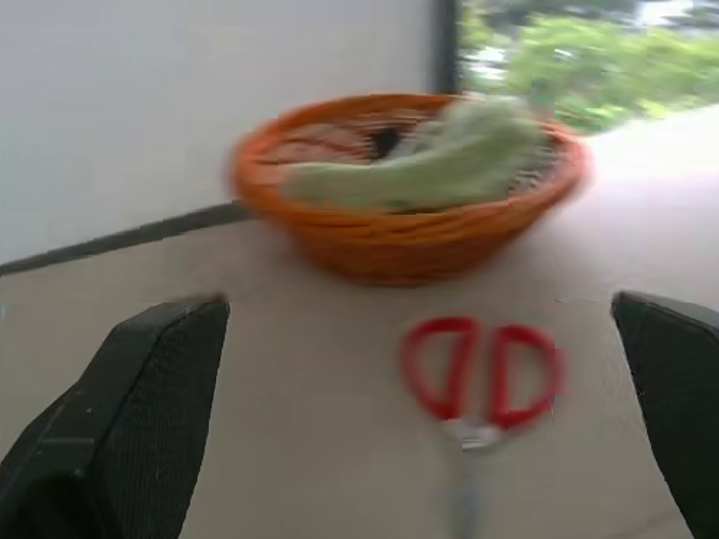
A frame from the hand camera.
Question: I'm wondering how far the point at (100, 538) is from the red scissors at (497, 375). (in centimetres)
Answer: 29.4 centimeters

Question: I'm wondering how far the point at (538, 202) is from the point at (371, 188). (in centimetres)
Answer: 11.5 centimeters

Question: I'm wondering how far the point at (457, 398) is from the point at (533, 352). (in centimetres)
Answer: 6.4 centimeters

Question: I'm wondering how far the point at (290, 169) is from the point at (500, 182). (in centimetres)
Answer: 15.8 centimeters

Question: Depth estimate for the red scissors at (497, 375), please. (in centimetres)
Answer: 33.1 centimeters

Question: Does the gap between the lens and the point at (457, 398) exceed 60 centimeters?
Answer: no

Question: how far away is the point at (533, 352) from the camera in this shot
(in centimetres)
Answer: 34.9 centimeters

